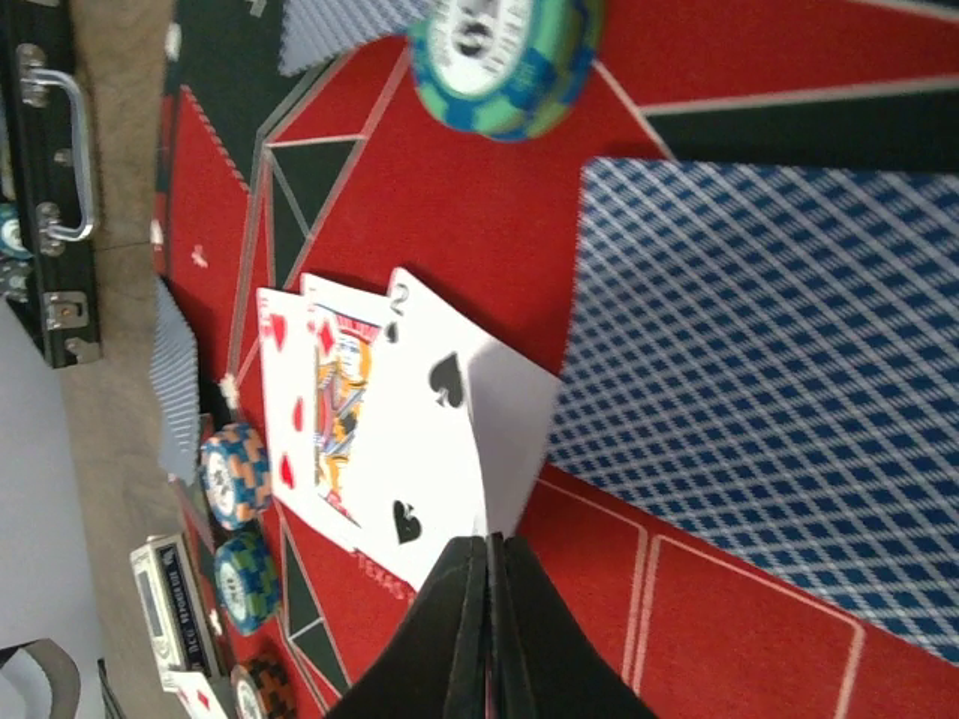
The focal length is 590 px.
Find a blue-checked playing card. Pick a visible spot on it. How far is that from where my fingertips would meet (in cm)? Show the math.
Where the fingertips would meet: pixel (486, 570), depth ≈ 9.5 cm
Blue-checked playing card: pixel (760, 373), depth ≈ 9.3 cm
Ahead = object depth − fingertip depth = 9.3 − 9.5 = -0.2 cm
Right of the fingertips ≈ 4.4 cm
Down from the fingertips ≈ -3.2 cm
Straight-line distance = √(ahead² + right² + down²) = √((-0.2)² + 4.4² + (-3.2)²) = 5.4 cm
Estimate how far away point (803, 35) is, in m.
0.083
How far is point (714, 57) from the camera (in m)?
0.092
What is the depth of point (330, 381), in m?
0.188
